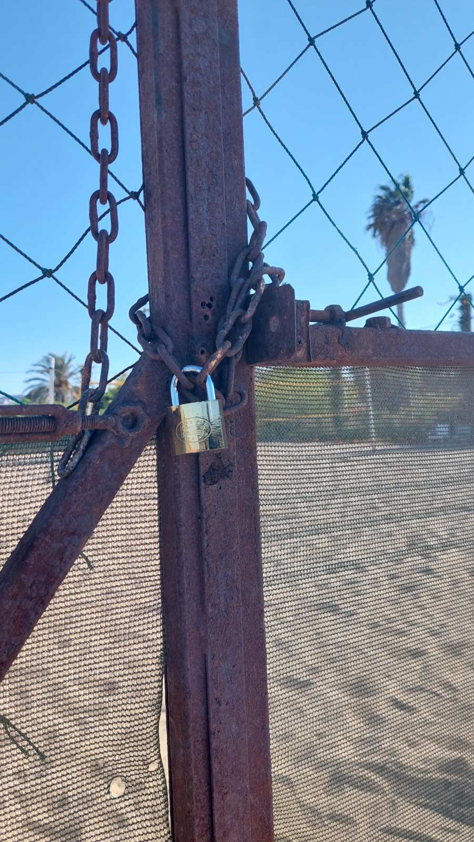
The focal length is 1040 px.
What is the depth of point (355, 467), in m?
1.127
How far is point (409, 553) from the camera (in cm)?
116.8
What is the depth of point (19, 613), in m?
0.855
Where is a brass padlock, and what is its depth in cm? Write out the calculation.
Position in the image: (197, 420)
Edges: (187, 366), (201, 452)
Size in pixels = √((201 − 187)² + (452 − 366)²) = 87 px
Real size ≈ 7.4 cm
Distance from the camera = focal length × real size / size in pixels = 1040 × 7.4 / 87 = 88.5 cm
